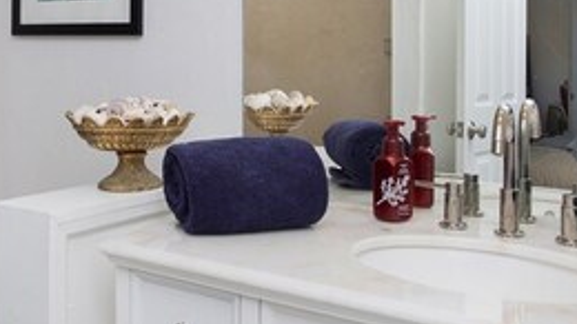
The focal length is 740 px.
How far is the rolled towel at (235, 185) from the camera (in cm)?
141.8
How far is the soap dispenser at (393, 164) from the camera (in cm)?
148.4
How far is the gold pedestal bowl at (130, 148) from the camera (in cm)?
169.4
